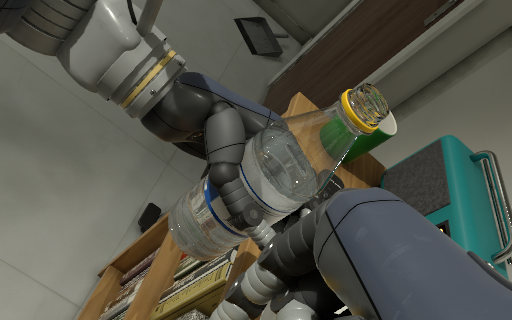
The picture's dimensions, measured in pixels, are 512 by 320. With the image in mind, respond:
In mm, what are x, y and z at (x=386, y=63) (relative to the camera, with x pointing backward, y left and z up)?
(-1228, -352, 261)

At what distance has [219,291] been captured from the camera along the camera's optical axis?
27.12 inches

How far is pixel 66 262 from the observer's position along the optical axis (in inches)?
49.32

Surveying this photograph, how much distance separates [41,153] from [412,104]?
1.085 metres

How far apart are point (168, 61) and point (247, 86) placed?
1.926 metres

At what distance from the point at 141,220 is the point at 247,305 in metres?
1.288

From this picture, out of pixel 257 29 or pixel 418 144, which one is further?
pixel 257 29

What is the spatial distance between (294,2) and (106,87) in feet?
8.305

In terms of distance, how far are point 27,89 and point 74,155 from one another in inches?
10.30

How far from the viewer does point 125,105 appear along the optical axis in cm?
32.5

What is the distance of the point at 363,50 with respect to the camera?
1505 millimetres

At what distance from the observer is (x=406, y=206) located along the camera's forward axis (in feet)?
0.413

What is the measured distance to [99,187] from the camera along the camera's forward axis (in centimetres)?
143.4

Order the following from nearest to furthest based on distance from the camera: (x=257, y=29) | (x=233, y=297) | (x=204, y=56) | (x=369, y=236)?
(x=369, y=236) < (x=233, y=297) < (x=204, y=56) < (x=257, y=29)

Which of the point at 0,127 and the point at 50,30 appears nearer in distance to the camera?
the point at 50,30

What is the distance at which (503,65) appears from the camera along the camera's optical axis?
1.005 meters

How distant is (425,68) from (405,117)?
0.138 metres

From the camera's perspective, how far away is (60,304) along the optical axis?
3.900 feet

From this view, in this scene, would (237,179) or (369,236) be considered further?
(237,179)

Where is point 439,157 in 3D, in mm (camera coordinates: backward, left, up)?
(-656, -265, 4)

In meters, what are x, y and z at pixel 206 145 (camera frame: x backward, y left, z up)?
(-0.328, 0.036, 0.010)

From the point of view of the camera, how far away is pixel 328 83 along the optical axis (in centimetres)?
158.1

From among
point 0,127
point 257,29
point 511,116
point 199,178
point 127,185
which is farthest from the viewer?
point 257,29
